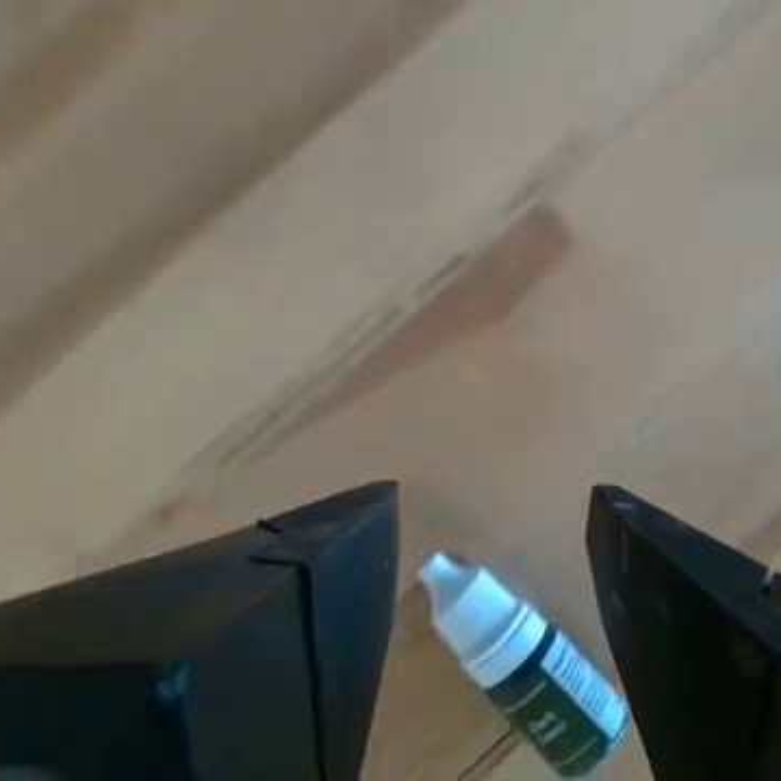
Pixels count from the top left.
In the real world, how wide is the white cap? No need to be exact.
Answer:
15 mm
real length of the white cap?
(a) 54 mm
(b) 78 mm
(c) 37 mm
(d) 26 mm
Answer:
(d)
